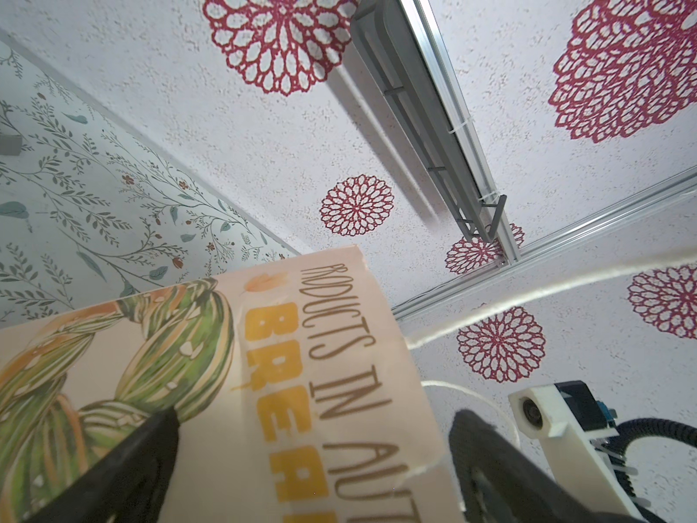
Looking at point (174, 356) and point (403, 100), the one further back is point (403, 100).
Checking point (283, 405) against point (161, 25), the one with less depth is point (283, 405).
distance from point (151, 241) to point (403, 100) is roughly 379 millimeters
